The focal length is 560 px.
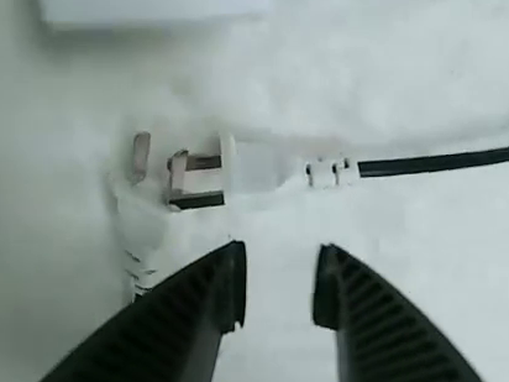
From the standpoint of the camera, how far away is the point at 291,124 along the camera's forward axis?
16.2cm

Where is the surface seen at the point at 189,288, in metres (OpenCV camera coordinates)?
(-0.013, 0.020, 0.117)

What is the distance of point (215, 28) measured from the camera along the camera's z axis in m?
0.148

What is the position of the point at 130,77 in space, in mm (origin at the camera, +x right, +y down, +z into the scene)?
(-34, -32, 157)

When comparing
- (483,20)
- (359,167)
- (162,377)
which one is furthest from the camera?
(359,167)

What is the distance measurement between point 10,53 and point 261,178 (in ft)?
0.256

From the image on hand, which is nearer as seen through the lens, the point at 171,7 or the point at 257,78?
the point at 171,7

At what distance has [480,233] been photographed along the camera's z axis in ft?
0.585

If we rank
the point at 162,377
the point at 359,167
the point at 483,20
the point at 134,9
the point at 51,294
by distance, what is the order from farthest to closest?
the point at 51,294 > the point at 359,167 > the point at 483,20 > the point at 134,9 > the point at 162,377

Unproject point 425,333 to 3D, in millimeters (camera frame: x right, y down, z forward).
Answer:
(31, 25, 101)

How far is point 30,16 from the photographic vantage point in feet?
0.488

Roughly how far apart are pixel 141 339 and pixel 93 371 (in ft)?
0.036

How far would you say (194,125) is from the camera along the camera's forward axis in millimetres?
163

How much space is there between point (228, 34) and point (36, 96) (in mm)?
58

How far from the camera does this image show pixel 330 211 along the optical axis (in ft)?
0.580

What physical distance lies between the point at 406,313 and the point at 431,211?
7.5cm

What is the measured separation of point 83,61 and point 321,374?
141mm

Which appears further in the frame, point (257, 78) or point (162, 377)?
point (257, 78)

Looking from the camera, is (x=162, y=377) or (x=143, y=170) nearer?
(x=162, y=377)

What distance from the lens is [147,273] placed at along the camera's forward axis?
193 mm

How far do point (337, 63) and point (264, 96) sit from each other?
0.022m

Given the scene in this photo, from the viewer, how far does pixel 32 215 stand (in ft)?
0.593

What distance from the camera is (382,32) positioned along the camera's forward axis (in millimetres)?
148
